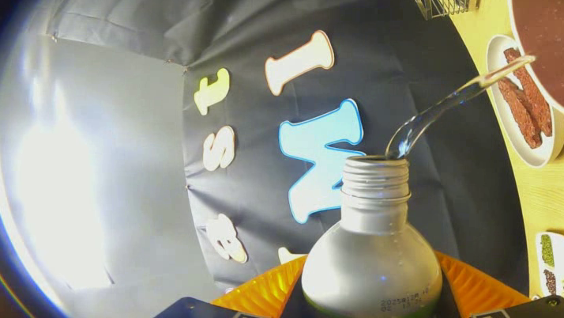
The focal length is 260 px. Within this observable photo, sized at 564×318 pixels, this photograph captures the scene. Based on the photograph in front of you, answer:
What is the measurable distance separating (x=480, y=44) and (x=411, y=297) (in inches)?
19.98

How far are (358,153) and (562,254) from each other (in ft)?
1.75

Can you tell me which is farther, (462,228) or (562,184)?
(462,228)

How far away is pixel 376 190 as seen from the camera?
0.298 ft

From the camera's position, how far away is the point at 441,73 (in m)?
0.52

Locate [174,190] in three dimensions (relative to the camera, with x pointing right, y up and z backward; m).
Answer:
(-0.643, -0.201, -1.411)

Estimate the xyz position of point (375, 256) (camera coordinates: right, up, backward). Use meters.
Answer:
(0.033, -0.043, -0.088)

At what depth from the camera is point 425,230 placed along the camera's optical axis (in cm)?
52.1

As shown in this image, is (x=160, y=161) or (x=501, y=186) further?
(x=160, y=161)

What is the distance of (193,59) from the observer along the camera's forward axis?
126.3 centimetres

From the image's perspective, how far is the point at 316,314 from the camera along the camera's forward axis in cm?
9.7

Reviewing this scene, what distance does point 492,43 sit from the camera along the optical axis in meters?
0.24

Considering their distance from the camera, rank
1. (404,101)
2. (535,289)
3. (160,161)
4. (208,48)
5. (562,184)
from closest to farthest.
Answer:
(562,184)
(535,289)
(404,101)
(208,48)
(160,161)

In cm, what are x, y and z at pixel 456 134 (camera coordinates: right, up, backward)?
(38.9, 6.3, -48.8)

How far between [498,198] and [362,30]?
666 millimetres

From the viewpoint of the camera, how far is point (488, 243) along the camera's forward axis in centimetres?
41.9

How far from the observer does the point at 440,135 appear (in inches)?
20.21

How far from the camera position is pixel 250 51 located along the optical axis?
1.02 meters

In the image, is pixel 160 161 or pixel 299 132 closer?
pixel 299 132

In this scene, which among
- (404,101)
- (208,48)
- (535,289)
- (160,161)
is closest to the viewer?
(535,289)

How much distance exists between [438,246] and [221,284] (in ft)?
3.34

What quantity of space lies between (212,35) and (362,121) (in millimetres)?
883

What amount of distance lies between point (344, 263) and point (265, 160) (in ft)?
2.58
